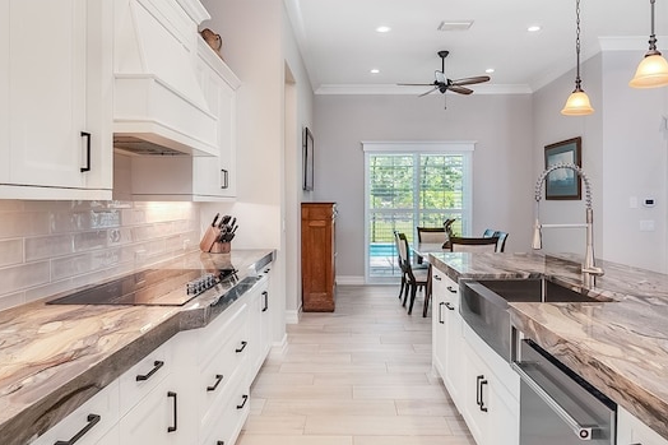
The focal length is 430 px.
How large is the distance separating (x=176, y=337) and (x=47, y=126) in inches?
30.8

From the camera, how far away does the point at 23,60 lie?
1.18 metres

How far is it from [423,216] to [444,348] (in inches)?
164

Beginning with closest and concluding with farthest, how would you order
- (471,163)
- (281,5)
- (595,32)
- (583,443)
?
1. (583,443)
2. (281,5)
3. (595,32)
4. (471,163)

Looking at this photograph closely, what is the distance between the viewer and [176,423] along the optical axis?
4.94 ft

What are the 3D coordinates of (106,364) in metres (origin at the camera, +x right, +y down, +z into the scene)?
(-0.54, 0.33, 1.04)

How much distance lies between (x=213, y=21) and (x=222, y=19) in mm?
73

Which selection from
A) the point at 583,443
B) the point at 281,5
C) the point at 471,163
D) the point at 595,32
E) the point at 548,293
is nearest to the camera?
the point at 583,443

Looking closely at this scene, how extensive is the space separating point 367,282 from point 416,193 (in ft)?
5.27

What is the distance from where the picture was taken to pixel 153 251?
2694 mm

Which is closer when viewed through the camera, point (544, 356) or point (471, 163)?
point (544, 356)

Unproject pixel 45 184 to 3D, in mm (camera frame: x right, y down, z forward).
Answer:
(-846, -113, 1279)

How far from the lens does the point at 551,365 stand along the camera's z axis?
1.32m

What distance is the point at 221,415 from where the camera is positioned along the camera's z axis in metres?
1.94

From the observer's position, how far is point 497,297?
5.99ft

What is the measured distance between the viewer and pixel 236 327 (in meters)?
2.21

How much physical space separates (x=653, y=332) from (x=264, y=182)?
280 centimetres

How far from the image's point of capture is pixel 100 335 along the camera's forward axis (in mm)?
1222

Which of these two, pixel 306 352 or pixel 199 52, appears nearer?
pixel 199 52

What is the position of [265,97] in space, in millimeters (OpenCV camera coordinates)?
(-551, -1014, 3469)

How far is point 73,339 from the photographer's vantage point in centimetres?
118

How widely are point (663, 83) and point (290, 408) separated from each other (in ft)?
9.80

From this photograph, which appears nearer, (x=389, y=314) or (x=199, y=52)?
(x=199, y=52)
